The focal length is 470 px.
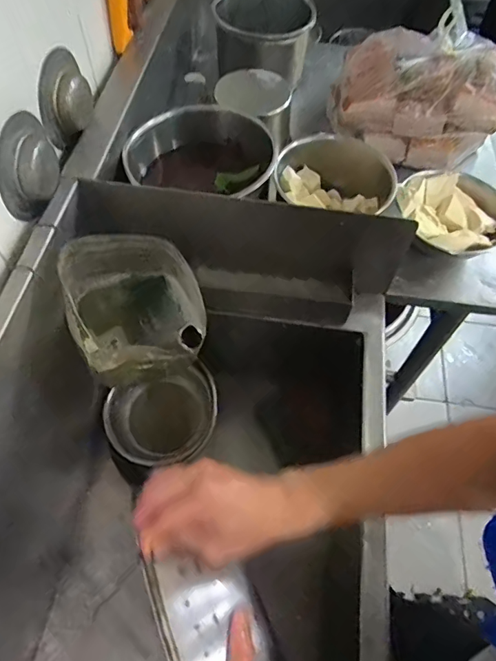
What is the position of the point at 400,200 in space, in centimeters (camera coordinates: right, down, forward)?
(20.4, -17.5, 62.3)

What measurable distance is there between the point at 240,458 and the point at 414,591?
808mm

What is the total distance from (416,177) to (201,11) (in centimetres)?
57.8

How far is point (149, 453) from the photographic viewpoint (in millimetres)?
677

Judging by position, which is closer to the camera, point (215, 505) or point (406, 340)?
point (215, 505)

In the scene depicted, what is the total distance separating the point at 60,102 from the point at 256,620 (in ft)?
1.823

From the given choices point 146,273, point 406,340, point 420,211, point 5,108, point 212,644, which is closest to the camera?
point 212,644

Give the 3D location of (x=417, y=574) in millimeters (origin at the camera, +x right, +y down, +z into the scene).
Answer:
(448, 643, 1301)

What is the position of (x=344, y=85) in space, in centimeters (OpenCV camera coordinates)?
(15.4, -39.2, 72.9)

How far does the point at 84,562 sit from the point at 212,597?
340 mm

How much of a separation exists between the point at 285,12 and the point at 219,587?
2.692 ft

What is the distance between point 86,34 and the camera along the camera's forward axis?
1.881 ft

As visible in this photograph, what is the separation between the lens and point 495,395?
1.658 metres

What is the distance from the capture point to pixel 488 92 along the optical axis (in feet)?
2.177

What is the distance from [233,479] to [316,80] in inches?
32.54

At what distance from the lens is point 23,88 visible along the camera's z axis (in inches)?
18.50

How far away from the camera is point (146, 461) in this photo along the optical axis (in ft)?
2.158

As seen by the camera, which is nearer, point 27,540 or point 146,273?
point 146,273

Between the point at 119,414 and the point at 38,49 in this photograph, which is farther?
the point at 119,414

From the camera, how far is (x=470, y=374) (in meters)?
1.643

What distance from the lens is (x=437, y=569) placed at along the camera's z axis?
128.8 cm

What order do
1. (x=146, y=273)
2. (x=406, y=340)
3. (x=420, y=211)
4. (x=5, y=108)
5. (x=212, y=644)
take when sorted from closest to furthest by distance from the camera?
(x=212, y=644), (x=5, y=108), (x=146, y=273), (x=420, y=211), (x=406, y=340)

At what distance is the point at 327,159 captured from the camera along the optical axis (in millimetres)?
804
